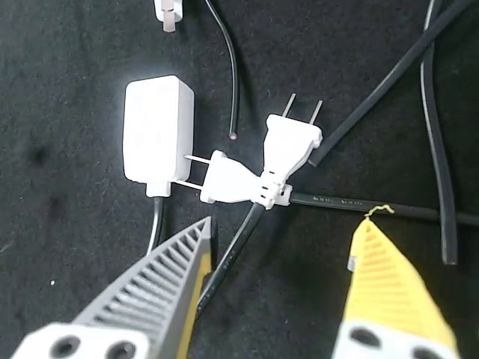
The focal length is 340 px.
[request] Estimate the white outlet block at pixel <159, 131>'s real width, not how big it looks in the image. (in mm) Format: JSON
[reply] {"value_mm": 34}
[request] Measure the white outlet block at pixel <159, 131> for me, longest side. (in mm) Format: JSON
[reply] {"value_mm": 57}
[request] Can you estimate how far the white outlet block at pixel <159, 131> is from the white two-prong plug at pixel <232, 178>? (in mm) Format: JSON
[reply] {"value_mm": 43}
